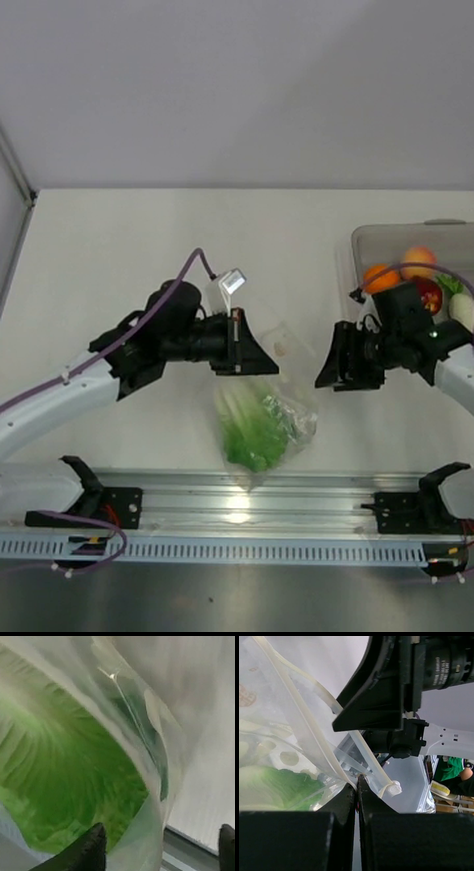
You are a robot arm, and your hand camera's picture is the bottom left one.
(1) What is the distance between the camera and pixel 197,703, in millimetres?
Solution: Roughly 276 millimetres
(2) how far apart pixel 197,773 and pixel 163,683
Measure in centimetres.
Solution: Roughly 7.3 centimetres
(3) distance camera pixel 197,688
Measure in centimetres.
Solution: Roughly 27.2 centimetres
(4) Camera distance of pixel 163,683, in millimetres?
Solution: Roughly 289 millimetres
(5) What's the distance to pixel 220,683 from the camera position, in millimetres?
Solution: Roughly 259 millimetres
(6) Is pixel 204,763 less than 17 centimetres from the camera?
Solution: No
